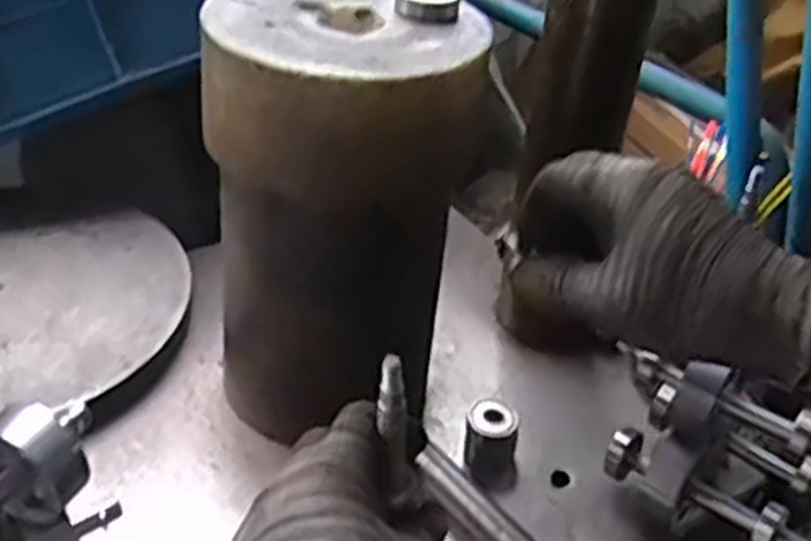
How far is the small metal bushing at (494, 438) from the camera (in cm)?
55.7
